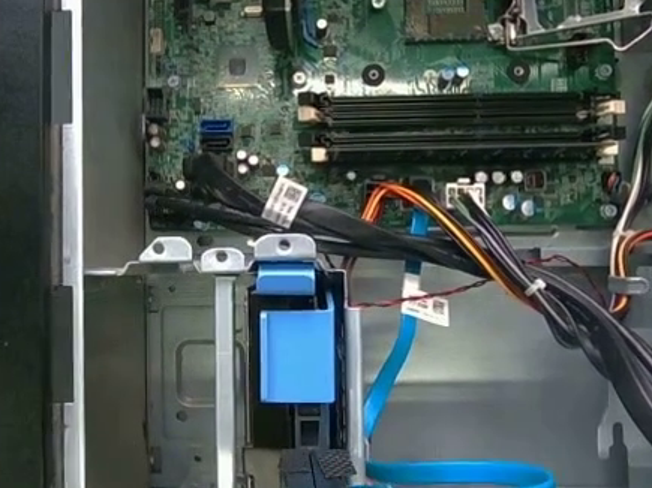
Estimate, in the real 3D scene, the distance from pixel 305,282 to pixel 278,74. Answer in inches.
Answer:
~7.0 in
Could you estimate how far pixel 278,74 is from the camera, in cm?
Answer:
About 31.2 cm.
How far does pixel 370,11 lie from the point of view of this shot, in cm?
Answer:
Around 31.6 cm.
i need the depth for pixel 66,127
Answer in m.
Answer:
It's roughly 0.158 m from the lens.
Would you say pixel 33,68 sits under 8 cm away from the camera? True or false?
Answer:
False
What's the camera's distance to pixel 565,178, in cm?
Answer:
31.6 cm, roughly.
